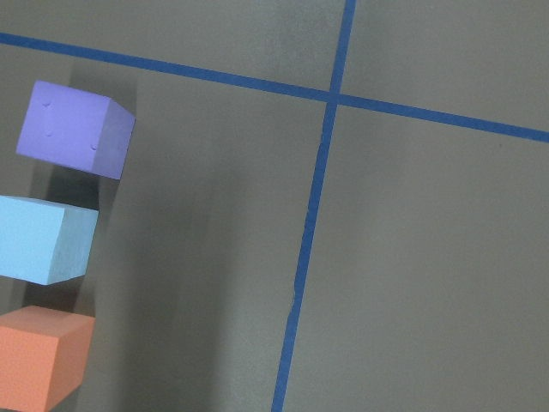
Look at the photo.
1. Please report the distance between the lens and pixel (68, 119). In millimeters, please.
312 millimeters
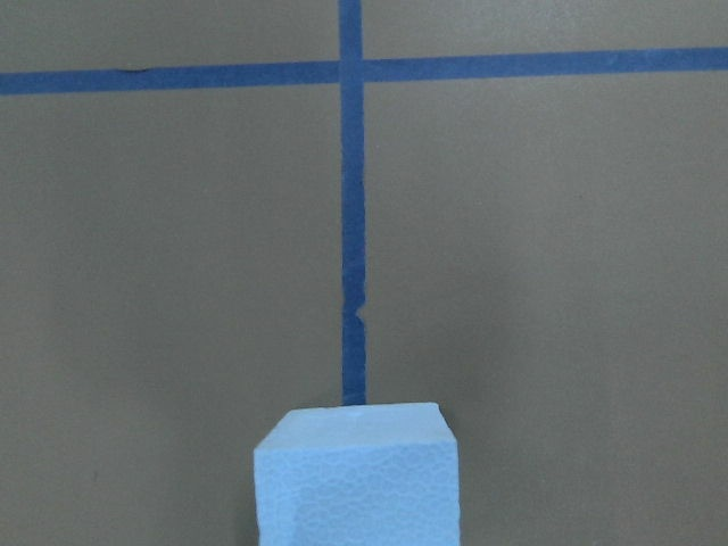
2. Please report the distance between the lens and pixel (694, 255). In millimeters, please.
213 millimeters
